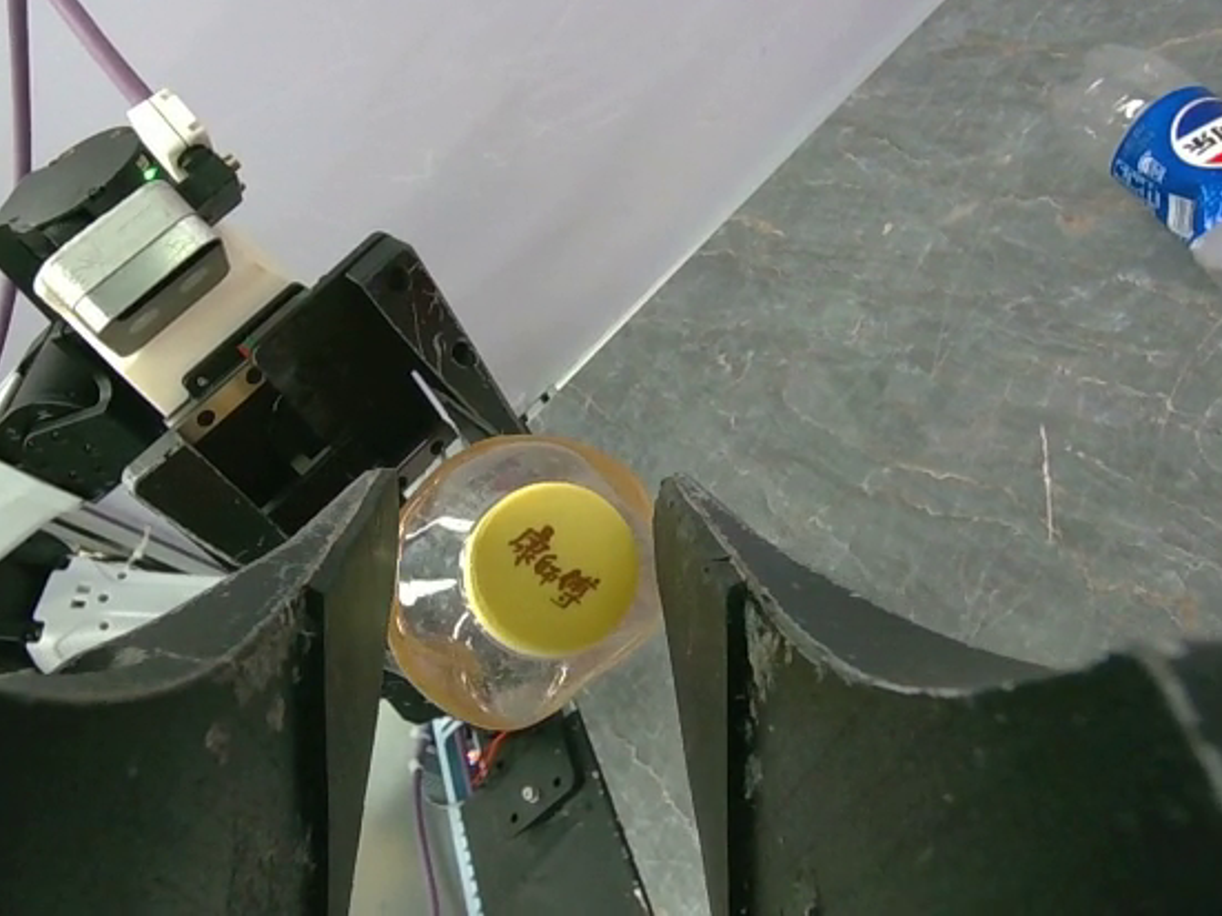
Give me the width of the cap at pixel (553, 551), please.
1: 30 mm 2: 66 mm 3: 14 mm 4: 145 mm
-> 1
